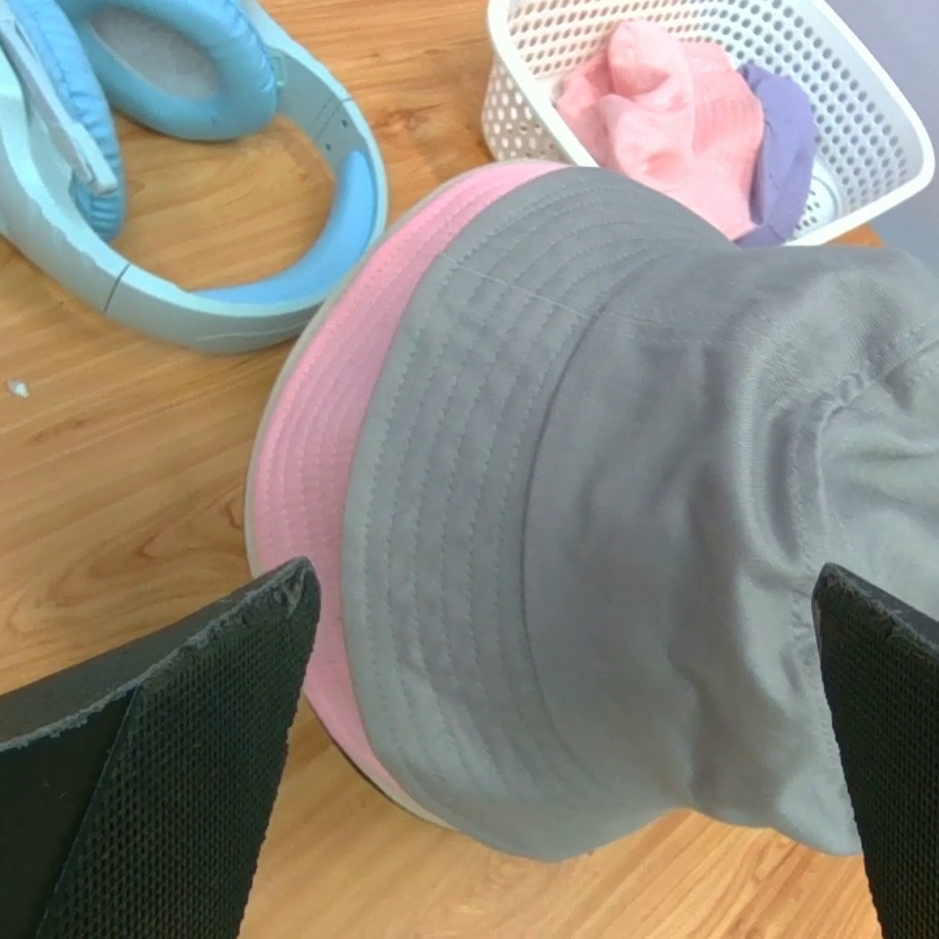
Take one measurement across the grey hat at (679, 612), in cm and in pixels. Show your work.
True span ≈ 18.0 cm
Endpoints: (616, 838), (783, 247)
Apparent span = √((783 − 616)² + (838 − 247)²) = 614 px
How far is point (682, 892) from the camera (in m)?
0.41
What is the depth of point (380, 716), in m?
0.23
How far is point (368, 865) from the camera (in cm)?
35.7
